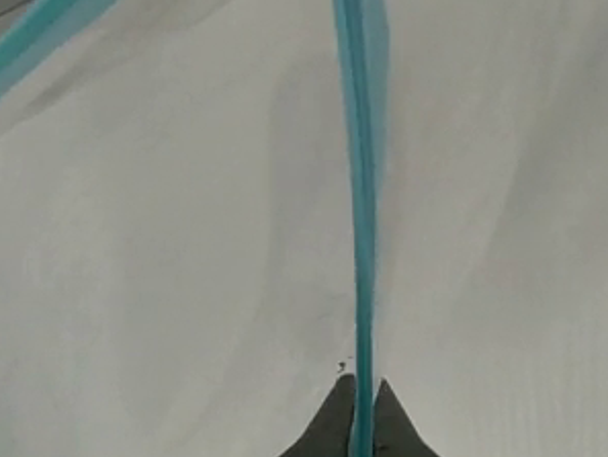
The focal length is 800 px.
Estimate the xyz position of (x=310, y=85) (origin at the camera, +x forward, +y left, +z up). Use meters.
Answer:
(0.383, -0.003, 0.068)

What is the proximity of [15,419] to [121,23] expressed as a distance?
0.292 metres

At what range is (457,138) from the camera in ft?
1.169

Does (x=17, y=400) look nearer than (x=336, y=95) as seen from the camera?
No

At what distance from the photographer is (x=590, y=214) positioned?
12.69 inches

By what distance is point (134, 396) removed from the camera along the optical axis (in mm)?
481

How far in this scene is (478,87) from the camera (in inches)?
13.73

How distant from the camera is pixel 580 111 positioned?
1.057 ft

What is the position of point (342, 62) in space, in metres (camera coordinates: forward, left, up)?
(0.373, -0.018, 0.077)

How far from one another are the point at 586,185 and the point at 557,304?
52mm

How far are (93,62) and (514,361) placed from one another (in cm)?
29.5

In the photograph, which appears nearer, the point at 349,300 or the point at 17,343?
the point at 349,300

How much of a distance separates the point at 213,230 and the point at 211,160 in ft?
0.119

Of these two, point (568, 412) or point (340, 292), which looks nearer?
point (568, 412)

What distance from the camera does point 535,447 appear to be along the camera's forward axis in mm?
342

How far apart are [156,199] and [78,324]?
11.4 centimetres

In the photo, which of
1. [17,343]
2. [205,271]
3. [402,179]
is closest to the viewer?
[402,179]

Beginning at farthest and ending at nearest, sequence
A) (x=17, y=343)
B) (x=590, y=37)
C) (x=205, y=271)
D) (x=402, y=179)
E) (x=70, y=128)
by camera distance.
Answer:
(x=17, y=343), (x=70, y=128), (x=205, y=271), (x=402, y=179), (x=590, y=37)

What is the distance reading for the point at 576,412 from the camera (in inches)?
13.01

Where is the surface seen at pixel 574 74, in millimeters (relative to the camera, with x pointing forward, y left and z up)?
(323, -110, 64)

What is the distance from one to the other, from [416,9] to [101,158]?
210 millimetres

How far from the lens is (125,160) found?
463mm

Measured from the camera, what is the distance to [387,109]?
0.372 m
